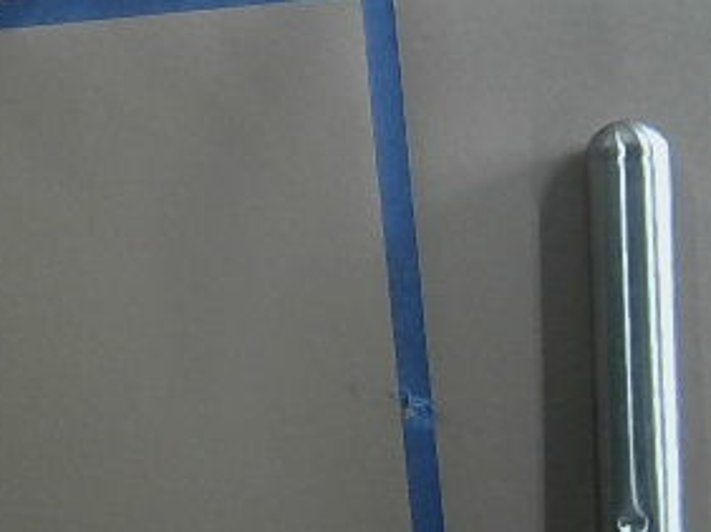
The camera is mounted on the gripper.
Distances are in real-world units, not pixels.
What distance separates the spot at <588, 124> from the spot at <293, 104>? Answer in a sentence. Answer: Between the spot at <588, 124> and the spot at <293, 104>, the distance is 91 mm.
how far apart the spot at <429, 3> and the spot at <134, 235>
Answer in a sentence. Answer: Between the spot at <429, 3> and the spot at <134, 235>, the distance is 116 mm.
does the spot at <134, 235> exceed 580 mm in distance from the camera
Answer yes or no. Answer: No.
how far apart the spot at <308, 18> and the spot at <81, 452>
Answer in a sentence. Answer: The real-world distance between the spot at <308, 18> and the spot at <81, 452> is approximately 151 mm.
